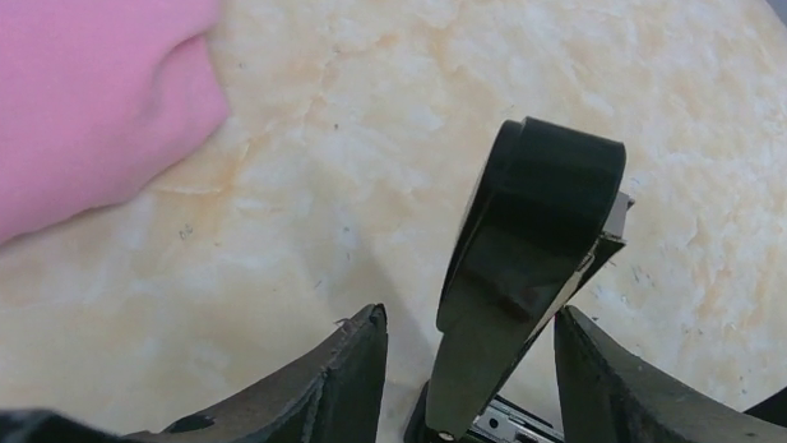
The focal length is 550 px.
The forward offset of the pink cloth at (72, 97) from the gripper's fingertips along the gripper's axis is 0.08 m.
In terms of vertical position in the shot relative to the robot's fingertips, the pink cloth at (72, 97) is further up.
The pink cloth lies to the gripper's left.
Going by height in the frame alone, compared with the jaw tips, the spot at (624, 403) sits lower.
